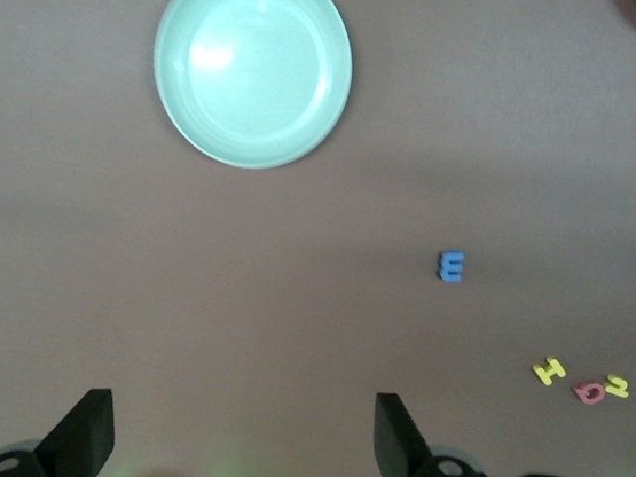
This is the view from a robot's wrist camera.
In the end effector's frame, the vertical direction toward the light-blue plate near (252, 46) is up.
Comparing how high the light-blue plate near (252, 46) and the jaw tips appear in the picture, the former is higher.
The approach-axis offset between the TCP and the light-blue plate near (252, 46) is 323 mm.
